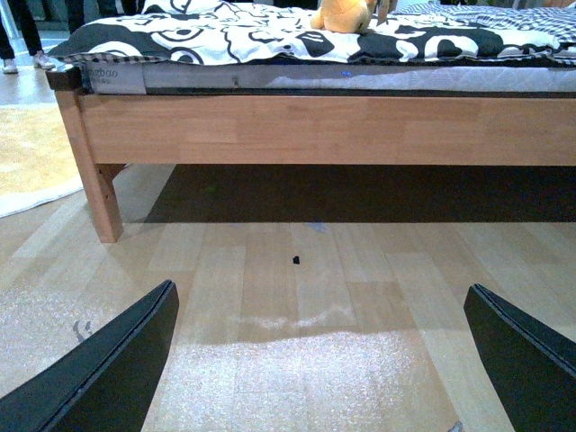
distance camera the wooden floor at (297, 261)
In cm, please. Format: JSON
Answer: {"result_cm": 94.5}
